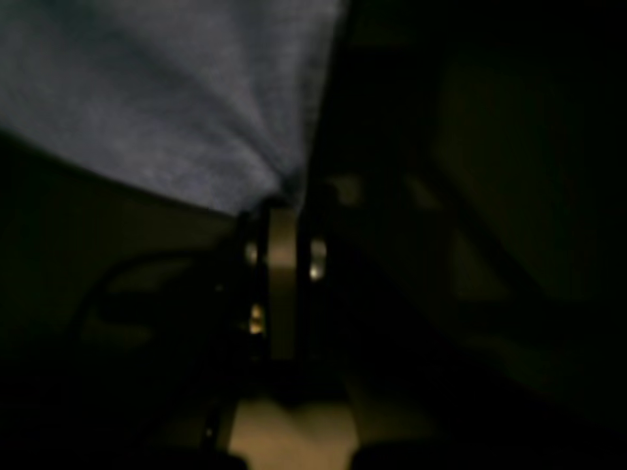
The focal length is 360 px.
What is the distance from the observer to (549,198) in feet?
0.40

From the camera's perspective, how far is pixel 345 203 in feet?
0.40

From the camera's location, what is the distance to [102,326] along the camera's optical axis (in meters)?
0.12

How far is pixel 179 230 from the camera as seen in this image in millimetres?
119

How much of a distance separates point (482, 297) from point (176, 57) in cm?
12.9

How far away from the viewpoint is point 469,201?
0.12 m

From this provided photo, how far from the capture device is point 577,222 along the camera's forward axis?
4.90 inches

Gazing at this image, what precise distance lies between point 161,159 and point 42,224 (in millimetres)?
48

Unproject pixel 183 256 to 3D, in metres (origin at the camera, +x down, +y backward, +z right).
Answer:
(0.008, -0.121, -0.045)

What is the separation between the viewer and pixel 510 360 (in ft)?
0.44

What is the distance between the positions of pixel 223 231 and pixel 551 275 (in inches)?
4.47

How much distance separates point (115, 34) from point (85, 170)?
44 mm

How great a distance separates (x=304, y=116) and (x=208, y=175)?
0.04 metres

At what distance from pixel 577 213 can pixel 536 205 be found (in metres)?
0.01

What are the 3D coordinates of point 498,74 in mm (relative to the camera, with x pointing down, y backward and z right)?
(-50, -114, 57)

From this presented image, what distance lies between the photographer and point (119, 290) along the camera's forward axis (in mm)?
123

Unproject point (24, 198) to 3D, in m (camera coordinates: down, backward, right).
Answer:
(-0.012, -0.115, -0.098)

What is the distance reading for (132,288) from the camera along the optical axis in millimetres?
123
